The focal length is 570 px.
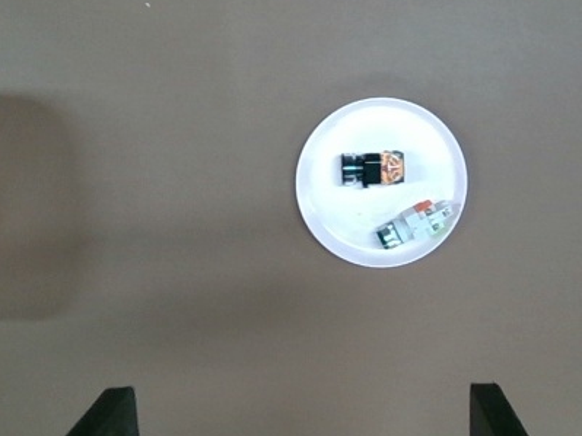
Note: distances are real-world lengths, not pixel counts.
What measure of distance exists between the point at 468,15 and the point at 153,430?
595mm

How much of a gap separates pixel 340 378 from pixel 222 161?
11.18 inches

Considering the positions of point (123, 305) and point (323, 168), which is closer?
point (323, 168)

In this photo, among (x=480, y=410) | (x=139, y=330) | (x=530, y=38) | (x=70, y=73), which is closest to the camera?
(x=480, y=410)

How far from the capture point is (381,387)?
0.659m

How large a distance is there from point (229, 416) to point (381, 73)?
43.1cm

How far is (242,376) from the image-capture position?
67.1cm

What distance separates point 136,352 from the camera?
2.222ft

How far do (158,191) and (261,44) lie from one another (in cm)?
20.0

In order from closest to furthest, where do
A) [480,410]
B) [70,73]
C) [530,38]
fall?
[480,410] → [530,38] → [70,73]

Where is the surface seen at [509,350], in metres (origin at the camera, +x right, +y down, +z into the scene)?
(0.253, 0.153, 0.638)

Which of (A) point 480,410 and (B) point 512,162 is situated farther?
(B) point 512,162

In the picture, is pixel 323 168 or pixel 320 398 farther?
pixel 320 398

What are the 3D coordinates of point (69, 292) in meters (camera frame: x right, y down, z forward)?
(-0.252, 0.084, 0.673)

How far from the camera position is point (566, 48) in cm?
57.8

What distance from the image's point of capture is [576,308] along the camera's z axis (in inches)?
24.51

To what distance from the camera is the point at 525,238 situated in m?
0.615

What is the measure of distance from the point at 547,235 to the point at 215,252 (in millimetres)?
375

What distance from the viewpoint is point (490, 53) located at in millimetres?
586

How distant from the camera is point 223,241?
0.647 meters

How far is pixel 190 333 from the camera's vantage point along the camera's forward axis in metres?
0.668

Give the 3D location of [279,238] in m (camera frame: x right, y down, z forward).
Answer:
(-0.012, 0.022, 0.641)

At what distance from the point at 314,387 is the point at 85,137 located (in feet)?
1.259
